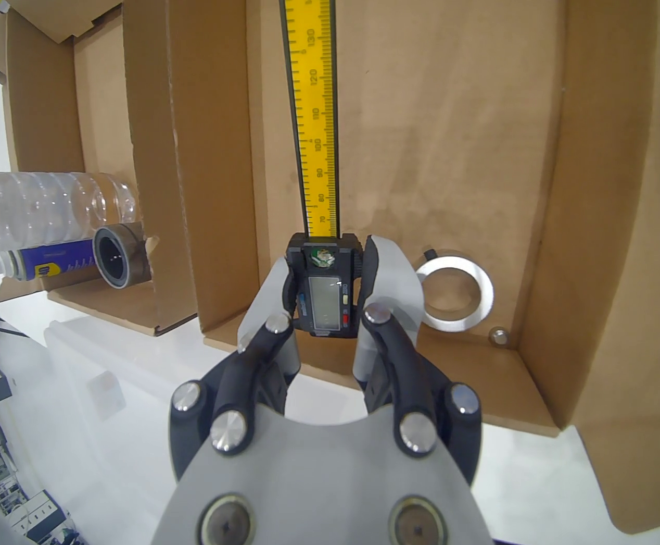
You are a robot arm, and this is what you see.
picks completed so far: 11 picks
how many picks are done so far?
11 picks done

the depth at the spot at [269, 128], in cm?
18.3 cm

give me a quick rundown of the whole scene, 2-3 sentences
A two-fingered gripper is over an open cardboard box, with a digital caliper with a yellow scale between its fingers. A pale ring and a small shiny metal piece lie in the same box to the right. Another cardboard box on the left has a clear plastic bottle, a blue and white tube-like item and a dark grey cylindrical part.

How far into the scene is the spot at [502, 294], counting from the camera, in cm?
15.6 cm

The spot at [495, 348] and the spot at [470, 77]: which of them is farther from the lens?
the spot at [495, 348]

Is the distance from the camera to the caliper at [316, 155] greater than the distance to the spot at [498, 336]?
no

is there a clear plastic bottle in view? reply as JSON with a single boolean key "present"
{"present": true}

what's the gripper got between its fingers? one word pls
Caliper

